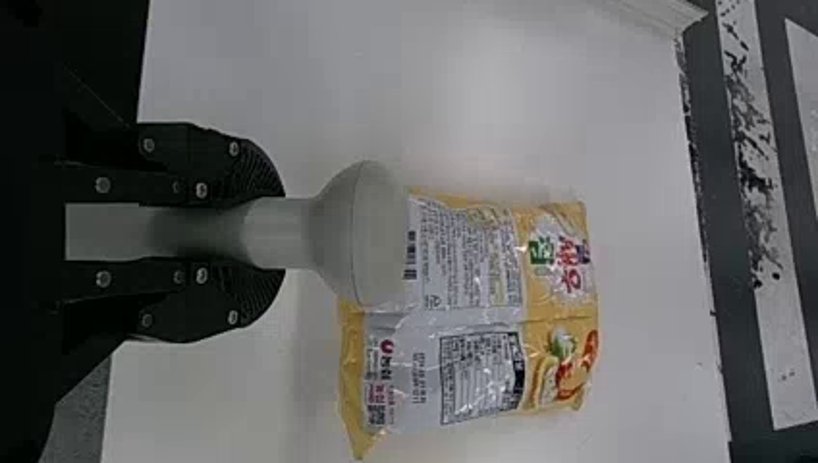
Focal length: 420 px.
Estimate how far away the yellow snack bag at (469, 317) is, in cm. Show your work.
True size ≈ 14.7 cm
Endpoints: (469, 201), (469, 419)
Size in the image = 419 - 201 = 218 px
Depth = focal length × true size / size in the image = 420 × 14.7 / 218 = 28.3 cm
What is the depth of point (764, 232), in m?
2.05
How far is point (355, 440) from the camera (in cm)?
26.3
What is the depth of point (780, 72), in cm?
238.8
